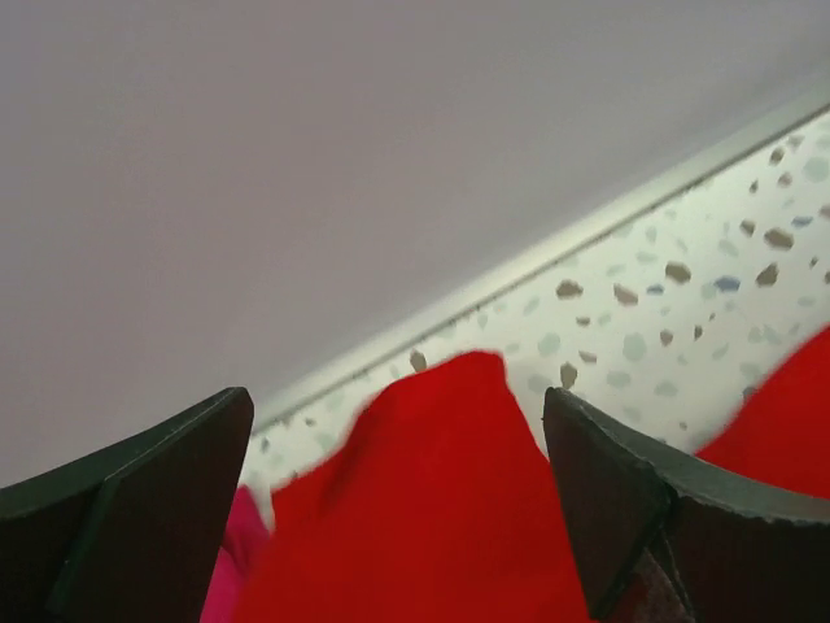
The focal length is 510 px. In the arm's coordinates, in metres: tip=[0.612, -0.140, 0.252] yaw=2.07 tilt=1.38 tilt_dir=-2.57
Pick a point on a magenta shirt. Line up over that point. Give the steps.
Magenta shirt: at (234, 558)
Where the gripper would land: (518, 512)
Offset right in the picture ≈ -0.183 m
Offset up in the picture ≈ -0.025 m
Picture right, in the arm's axes = (cos(yaw), sin(yaw)) = (cos(2.07), sin(2.07)) = (-0.479, 0.878)
Picture up, in the arm's axes = (-sin(yaw), cos(yaw)) = (-0.878, -0.479)
Move = offset right × picture right + offset up × picture up = -0.183 × (-0.479, 0.878) + (-0.025) × (-0.878, -0.479) = (0.110, -0.149) m
Target = tip + move = (0.612, -0.140) + (0.110, -0.149) = (0.722, -0.289) m
Distance to move = √(0.110² + (-0.149)²) = 0.185 m
Lined up to begin with (within 0.02 m)? 0.185 ≥ 0.02, so no
